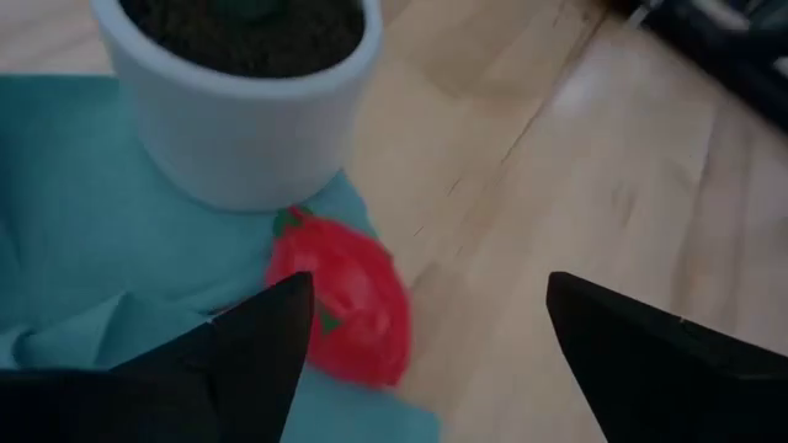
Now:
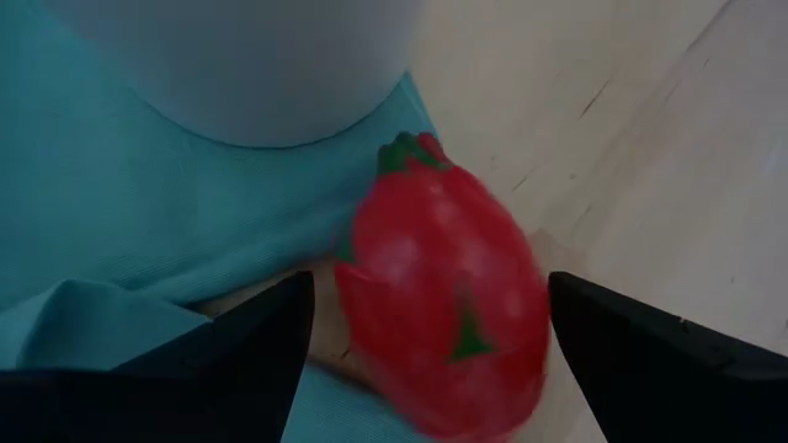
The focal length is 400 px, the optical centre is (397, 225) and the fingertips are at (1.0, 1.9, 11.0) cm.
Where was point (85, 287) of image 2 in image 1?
[139, 297]
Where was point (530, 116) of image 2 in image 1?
[420, 193]
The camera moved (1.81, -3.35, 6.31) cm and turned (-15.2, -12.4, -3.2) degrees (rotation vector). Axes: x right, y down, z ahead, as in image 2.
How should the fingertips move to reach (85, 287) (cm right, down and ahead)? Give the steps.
In image 1: (139, 297)
Lens distortion: small
Without the rotation = (139, 297) rotated by (15.2, 12.4, 3.2) degrees = (249, 177)
Parallax in x = 249 − 85 = 164 px
Pixels from centre = 249 − 397 = -148 px
Depth = (focal length × move right − pixels from centre × move ahead) / parallax = (400 × 1.81 − (-148) × 6.31) / 164 = (724 − (-933.88)) / 164 = 1657.88 / 164 = 10.1 cm
Right of the camera = (x − centre x) × depth / focal length = (85 − 397) × 10.1 / 400 = -7.9 cm
Down from the camera = (y − centre y) × depth / focal length = (287 − 225) × 10.1 / 400 = 1.6 cm
From the fingertips = (right, down, depth) − fingertips = (-7.9, 1.6, 10.1) − (1.0, 1.9, 11.0) = (-8.9, -0.3, -0.9) cm
Would closing now pinch that exact spot? no
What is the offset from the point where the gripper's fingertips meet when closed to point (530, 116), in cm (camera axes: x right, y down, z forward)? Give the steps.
In image 1: (420, 193)
Lens distortion: small
Without the rotation = (420, 193) rotated by (15.2, 12.4, 3.2) degrees = (519, 81)
Parallax in y = 81 − 116 = -35 px
Pixels from centre = 81 − 225 = -144 px
Depth = (focal length × move down − pixels from centre × move ahead) / parallax = (400 × (-3.35) − (-144) × 6.31) / (-35) = (-1340 − (-908.64)) / (-35) = -431.36 / (-35) = 12.3 cm
Right of the camera = (x − centre x) × depth / focal length = (530 − 397) × 12.3 / 400 = 4.1 cm
Down from the camera = (y − centre y) × depth / focal length = (116 − 225) × 12.3 / 400 = -3.4 cm
From the fingertips = (right, down, depth) − fingertips = (4.1, -3.4, 12.3) − (1.0, 1.9, 11.0) = (3.1, -5.3, 1.3) cm
Would closing now pinch that exact spot? no
